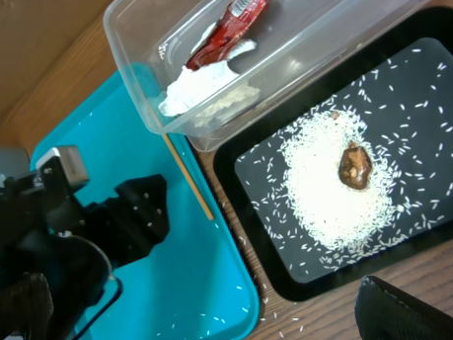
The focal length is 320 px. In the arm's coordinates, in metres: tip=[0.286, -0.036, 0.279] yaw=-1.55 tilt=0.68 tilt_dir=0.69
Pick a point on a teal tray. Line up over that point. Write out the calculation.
Teal tray: pixel (186, 310)
Where the gripper would land: (321, 228)
Error right in the picture ≈ -0.168 m
Error up in the picture ≈ -0.112 m
Picture right, in the arm's axes = (cos(yaw), sin(yaw)) = (cos(-1.55), sin(-1.55)) = (0.021, -1.000)
Picture up, in the arm's axes = (-sin(yaw), cos(yaw)) = (1.000, 0.021)
Move = error right · picture right + error up · picture up = -0.168 · (0.021, -1.000) + (-0.112) · (1.000, 0.021) = (-0.116, 0.166) m
Goal = tip + move = (0.286, -0.036) + (-0.116, 0.166) = (0.170, 0.130) m
Length of the move = √((-0.116)² + 0.166²) = 0.203 m
Lined up before moving (within 0.02 m)? 0.203 ≥ 0.02, so no
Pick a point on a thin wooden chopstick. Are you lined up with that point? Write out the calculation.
Thin wooden chopstick: pixel (207, 212)
Where the gripper would land: (321, 228)
Error right in the picture ≈ -0.136 m
Error up in the picture ≈ 0.016 m
Picture right, in the arm's axes = (cos(yaw), sin(yaw)) = (cos(-1.55), sin(-1.55)) = (0.021, -1.000)
Picture up, in the arm's axes = (-sin(yaw), cos(yaw)) = (1.000, 0.021)
Move = error right · picture right + error up · picture up = -0.136 · (0.021, -1.000) + 0.016 · (1.000, 0.021) = (0.013, 0.136) m
Goal = tip + move = (0.286, -0.036) + (0.013, 0.136) = (0.299, 0.100) m
Length of the move = √(0.013² + 0.136²) = 0.137 m
Lined up (within 0.02 m)? 0.137 ≥ 0.02, so no
